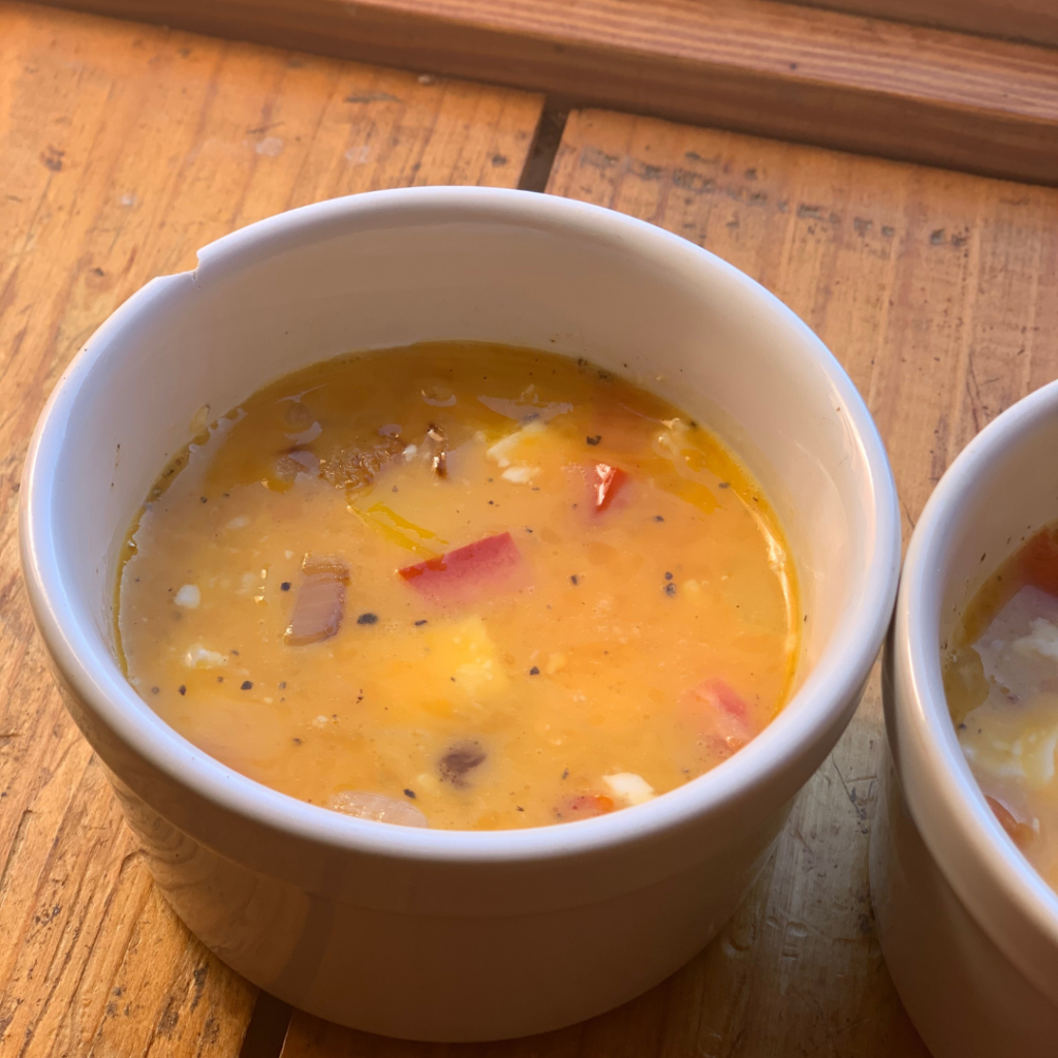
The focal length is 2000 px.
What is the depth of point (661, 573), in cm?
24.6
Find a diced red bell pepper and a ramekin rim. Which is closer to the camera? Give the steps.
Diced red bell pepper: at (468, 570), depth ≈ 24.3 cm
Ramekin rim: at (427, 841), depth ≈ 19.4 cm
Comparison: 19.4 < 24.3
Answer: ramekin rim
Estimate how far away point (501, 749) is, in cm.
22.8
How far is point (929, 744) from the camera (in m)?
0.209
